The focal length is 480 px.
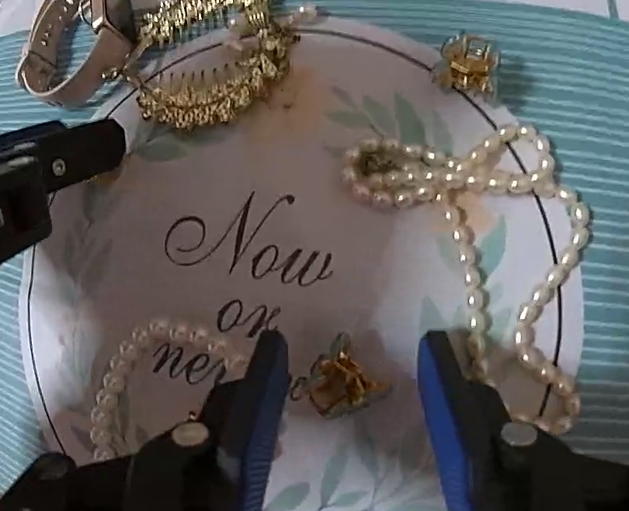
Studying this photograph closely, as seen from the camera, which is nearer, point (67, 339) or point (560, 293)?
point (560, 293)

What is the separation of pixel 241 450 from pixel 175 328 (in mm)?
83

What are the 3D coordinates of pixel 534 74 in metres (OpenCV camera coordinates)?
(0.071, -0.058, 0.135)

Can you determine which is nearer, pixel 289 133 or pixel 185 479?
pixel 185 479

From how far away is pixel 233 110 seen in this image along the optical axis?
0.157m

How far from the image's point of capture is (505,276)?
5.05 inches

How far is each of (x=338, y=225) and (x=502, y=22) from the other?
0.296ft

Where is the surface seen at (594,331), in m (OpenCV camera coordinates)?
(0.079, 0.023, 0.118)

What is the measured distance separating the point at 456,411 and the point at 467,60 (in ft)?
0.321

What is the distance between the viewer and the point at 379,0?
154 millimetres

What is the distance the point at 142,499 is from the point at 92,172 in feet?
0.406

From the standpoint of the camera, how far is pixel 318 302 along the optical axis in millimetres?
141

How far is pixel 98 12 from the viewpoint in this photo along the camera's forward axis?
160 mm

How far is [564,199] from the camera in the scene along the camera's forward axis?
124 mm

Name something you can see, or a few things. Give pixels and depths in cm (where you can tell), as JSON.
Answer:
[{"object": "small gold clip", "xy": [342, 384], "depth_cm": 12.7}, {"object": "pearl necklace", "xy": [467, 254]}, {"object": "pearl bracelet", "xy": [133, 376]}, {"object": "gold flower earring", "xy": [467, 63], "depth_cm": 12.6}]

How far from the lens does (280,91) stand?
0.515 ft

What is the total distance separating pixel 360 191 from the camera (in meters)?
0.141

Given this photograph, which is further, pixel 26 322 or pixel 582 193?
pixel 26 322
